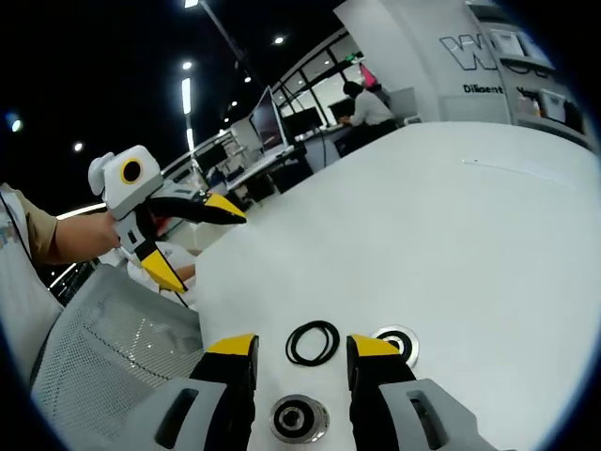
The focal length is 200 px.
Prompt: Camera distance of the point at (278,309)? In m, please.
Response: Approximately 0.22 m

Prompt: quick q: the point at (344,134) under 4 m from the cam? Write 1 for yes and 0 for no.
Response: 1

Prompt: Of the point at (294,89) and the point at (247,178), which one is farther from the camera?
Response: The point at (294,89)

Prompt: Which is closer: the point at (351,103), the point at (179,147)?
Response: The point at (351,103)

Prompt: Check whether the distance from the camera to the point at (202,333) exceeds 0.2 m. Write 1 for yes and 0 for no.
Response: 1

